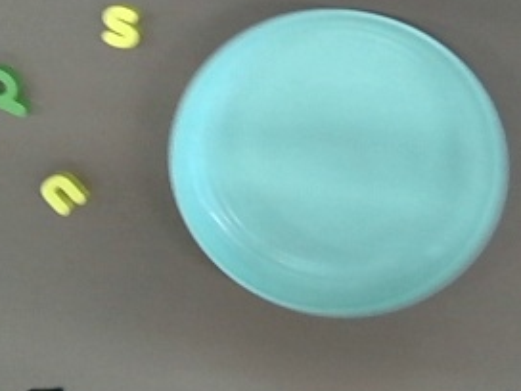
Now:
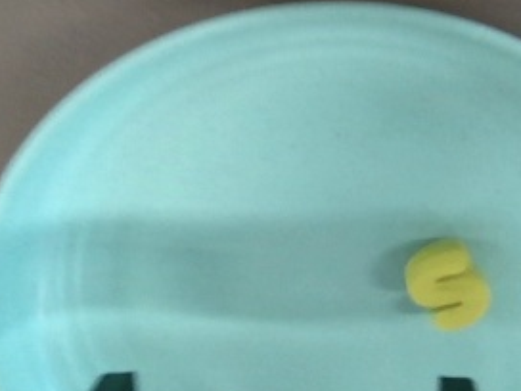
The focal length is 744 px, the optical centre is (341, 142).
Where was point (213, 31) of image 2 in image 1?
[304, 18]
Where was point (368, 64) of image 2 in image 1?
[365, 41]
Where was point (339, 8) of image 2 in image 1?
[356, 15]
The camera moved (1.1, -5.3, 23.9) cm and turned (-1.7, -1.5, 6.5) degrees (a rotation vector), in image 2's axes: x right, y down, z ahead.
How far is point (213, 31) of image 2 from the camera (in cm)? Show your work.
Same point in image 1: (304, 18)
Lens distortion: small
Without the rotation = (304, 18) rotated by (1.7, 1.5, -6.5) degrees = (308, -1)
Disparity in x = 308 − 213 = 95 px
Pixels from centre = 308 − 341 = -33 px
Depth = (focal length × move right − pixels from centre × move ahead) ÷ disparity = (744 × 1.1 − (-33) × 23.9) ÷ 95 = (818.4 − (-788.7)) ÷ 95 = 1607.1 ÷ 95 = 16.9 cm
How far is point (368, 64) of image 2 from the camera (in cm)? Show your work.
Same point in image 1: (365, 41)
Lens distortion: small
Without the rotation = (365, 41) rotated by (1.7, 1.5, -6.5) degrees = (372, 15)
Disparity in y = 15 − 64 = -49 px
Pixels from centre = 15 − 142 = -127 px
Depth = (focal length × move down − pixels from centre × move ahead) ÷ disparity = (744 × (-5.3) − (-127) × 23.9) ÷ (-49) = (-3943.2 − (-3035.3)) ÷ (-49) = -907.9 ÷ (-49) = 18.5 cm
